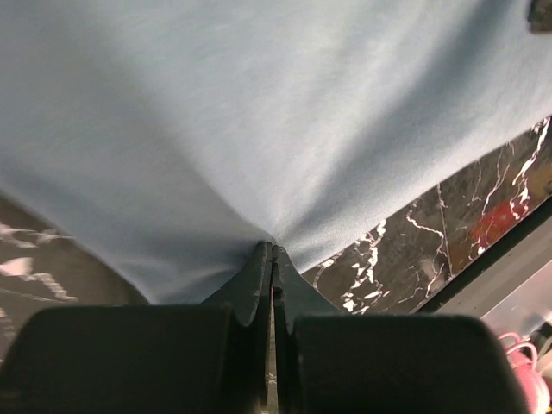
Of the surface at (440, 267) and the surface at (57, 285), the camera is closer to the surface at (57, 285).
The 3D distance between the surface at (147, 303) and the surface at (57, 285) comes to 3.4 centimetres.
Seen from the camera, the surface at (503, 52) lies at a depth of 13.8 centimetres.
